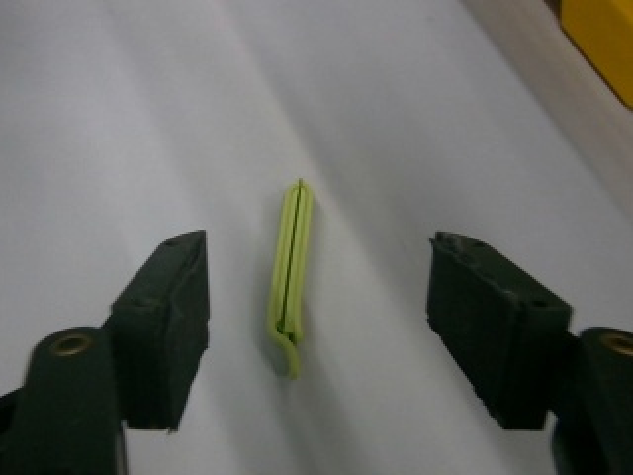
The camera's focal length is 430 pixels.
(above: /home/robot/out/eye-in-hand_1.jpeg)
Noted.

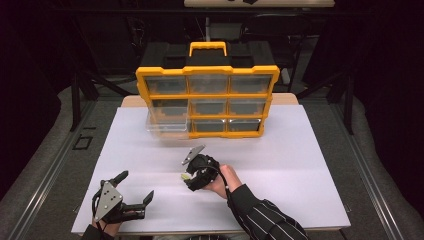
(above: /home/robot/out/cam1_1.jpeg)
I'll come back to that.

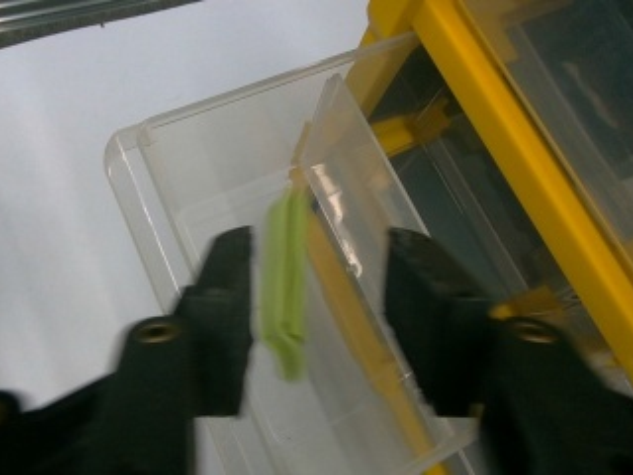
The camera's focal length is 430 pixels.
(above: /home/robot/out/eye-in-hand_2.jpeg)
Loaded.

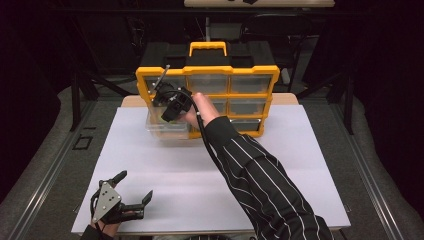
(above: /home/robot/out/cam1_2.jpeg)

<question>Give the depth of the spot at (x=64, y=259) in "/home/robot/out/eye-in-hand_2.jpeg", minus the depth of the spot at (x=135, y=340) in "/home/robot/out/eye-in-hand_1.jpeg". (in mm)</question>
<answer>216mm</answer>
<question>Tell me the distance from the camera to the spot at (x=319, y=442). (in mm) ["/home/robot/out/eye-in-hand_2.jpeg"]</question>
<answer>around 291mm</answer>
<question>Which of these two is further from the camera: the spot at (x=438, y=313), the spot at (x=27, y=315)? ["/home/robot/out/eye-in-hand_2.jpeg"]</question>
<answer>the spot at (x=27, y=315)</answer>
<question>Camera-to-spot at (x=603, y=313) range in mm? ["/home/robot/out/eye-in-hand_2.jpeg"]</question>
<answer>around 124mm</answer>
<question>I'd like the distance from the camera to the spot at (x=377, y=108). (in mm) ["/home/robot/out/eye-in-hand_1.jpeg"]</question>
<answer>around 182mm</answer>
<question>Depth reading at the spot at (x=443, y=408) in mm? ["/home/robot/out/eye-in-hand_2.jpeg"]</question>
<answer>around 84mm</answer>
